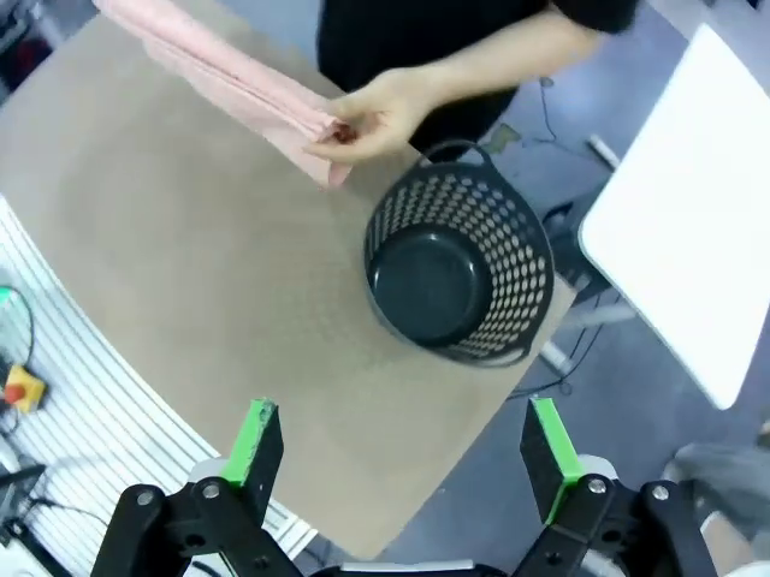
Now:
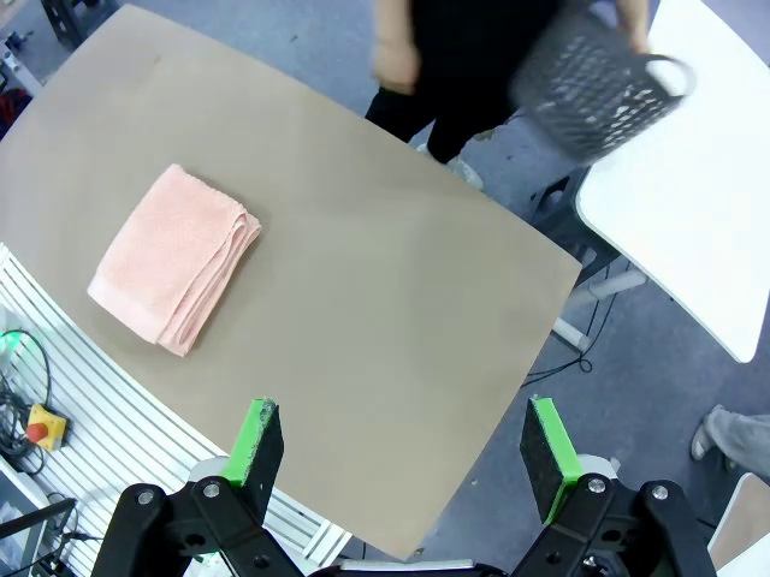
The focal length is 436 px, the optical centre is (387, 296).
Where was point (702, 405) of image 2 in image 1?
[675, 440]
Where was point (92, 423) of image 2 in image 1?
[70, 390]
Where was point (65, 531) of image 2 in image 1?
[33, 497]
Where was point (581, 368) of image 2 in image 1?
[561, 390]
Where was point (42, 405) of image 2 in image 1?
[23, 366]
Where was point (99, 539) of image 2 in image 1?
[67, 509]
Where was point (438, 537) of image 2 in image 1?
[405, 541]
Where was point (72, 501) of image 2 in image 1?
[43, 467]
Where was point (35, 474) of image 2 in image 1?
[8, 435]
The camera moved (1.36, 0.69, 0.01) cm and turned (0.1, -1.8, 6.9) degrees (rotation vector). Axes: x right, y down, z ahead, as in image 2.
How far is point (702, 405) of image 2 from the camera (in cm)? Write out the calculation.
In image 1: (675, 440)
Lens distortion: too large to triangulate
Depth by eye ≈ 166.8 cm
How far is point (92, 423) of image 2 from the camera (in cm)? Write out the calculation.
In image 1: (70, 390)
Lens distortion: too large to triangulate
Depth by eye ≈ 73.1 cm
